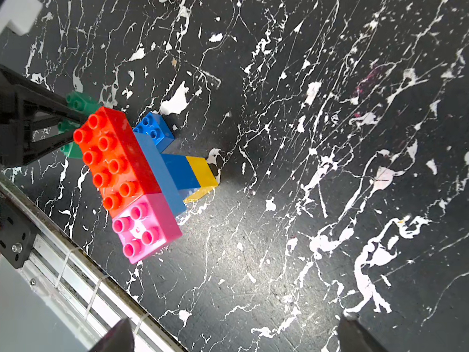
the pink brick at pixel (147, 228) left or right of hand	Left.
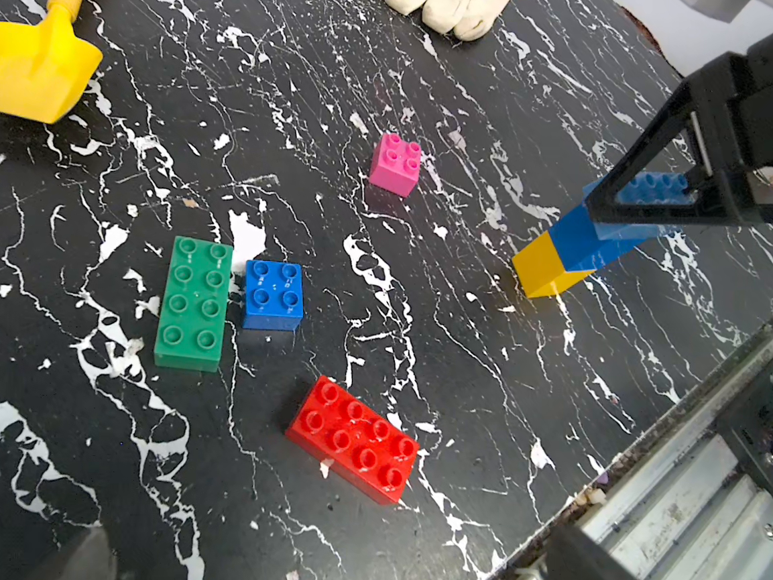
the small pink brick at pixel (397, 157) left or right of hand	Right.
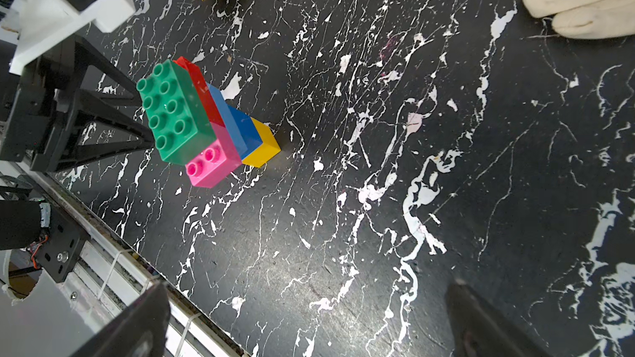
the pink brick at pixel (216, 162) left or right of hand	Left.
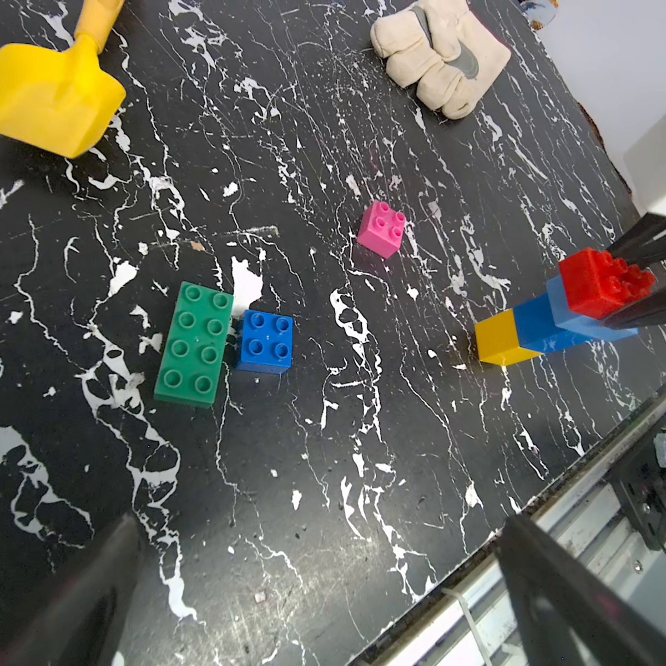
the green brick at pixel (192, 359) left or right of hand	Left.
